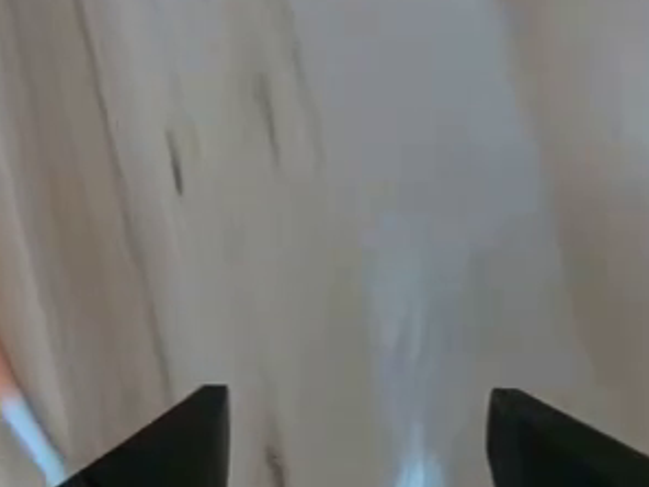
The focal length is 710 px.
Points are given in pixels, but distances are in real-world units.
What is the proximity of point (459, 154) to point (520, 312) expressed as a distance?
3.6 cm

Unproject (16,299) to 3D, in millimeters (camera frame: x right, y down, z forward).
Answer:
(-87, 16, 195)

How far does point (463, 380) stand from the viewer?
15.4 cm

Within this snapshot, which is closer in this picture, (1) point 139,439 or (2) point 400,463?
(1) point 139,439

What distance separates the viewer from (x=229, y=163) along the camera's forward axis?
0.568ft

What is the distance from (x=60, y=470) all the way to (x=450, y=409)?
11.0 cm

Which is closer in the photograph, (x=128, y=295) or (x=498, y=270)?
(x=498, y=270)

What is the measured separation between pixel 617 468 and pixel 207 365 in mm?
116

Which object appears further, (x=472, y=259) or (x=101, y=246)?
(x=101, y=246)

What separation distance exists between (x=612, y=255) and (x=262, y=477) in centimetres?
9.4

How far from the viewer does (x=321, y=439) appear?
16.5 cm

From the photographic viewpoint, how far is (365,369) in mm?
162

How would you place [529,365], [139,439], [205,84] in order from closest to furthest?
[139,439], [529,365], [205,84]

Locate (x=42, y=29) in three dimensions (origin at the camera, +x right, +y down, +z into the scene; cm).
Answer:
(-7.6, -5.7, 19.1)

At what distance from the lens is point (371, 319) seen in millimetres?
161

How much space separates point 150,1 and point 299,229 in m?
0.070

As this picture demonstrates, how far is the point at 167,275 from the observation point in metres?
0.179

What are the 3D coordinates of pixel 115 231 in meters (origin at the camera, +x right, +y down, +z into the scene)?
(-0.055, -0.003, 0.184)

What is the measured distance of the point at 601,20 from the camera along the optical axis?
0.146 m

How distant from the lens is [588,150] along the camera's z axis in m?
0.147

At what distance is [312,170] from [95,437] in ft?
0.305

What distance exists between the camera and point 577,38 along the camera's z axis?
5.81 inches

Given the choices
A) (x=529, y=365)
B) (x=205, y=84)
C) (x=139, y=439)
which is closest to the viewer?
(x=139, y=439)
